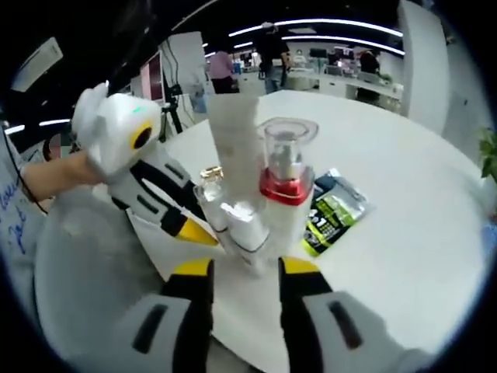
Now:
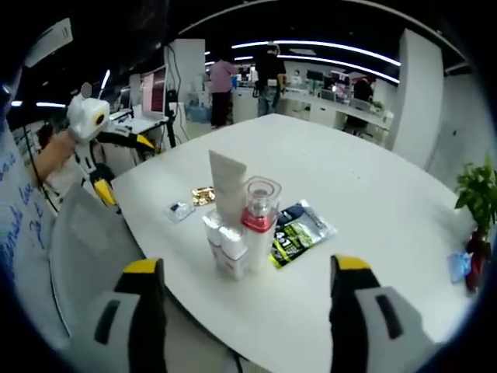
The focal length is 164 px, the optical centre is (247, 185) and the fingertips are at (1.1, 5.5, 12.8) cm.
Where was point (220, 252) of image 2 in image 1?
[227, 240]
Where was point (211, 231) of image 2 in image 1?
[210, 208]
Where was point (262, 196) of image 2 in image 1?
[290, 142]
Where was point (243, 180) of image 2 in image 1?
[257, 122]
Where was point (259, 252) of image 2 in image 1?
[290, 235]
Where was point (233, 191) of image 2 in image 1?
[244, 146]
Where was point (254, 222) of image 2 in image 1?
[281, 189]
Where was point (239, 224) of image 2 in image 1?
[255, 196]
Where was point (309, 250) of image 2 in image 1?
[350, 229]
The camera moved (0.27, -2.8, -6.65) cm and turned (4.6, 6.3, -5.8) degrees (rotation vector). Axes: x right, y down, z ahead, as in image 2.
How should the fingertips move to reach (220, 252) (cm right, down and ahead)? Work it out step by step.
Same point in image 1: (227, 240)
Lens distortion: too large to triangulate
Estimated depth ≈ 20.5 cm
Right of the camera ≈ -3.6 cm
Down from the camera ≈ 9.1 cm
Offset = (right, down, depth) - fingertips = (-3.6, 9.1, 20.5) - (1.1, 5.5, 12.8) = (-4.7, 3.6, 7.7) cm
Would the fingertips close on that exact spot? no
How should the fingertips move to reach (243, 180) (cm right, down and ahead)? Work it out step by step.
Same point in image 1: (257, 122)
Lens distortion: small
Without the rotation = (257, 122) rotated by (-4.6, -6.3, 5.8) degrees = (244, 137)
Parallax in y = 137 - 180 = -43 px
Pixels from centre = 137 - 185 = -48 px
Depth = (focal length · move down - pixels from centre · move ahead) / parallax = (164 · (-2.8) - (-48) · (-6.65)) / (-43) = (-459.2 - 319.2) / (-43) = -778.4 / (-43) = 18.1 cm
Right of the camera = (x - centre x) · depth / focal length = (243 - 247) · 18.1 / 164 = -0.4 cm
Down from the camera = (y - centre y) · depth / focal length = (180 - 185) · 18.1 / 164 = -0.6 cm
Offset = (right, down, depth) - fingertips = (-0.4, -0.6, 18.1) - (1.1, 5.5, 12.8) = (-1.5, -6.1, 5.3) cm
Would the fingertips close on that exact spot? no
